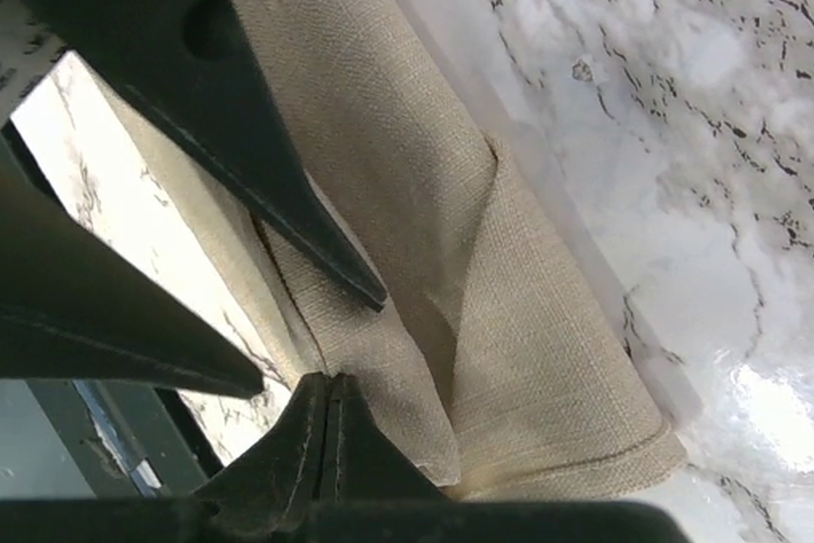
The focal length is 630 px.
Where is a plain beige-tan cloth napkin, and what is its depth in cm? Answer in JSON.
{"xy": [492, 367], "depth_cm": 14.9}
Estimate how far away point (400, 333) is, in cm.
15.1
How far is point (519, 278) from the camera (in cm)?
13.9
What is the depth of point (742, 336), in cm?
13.3
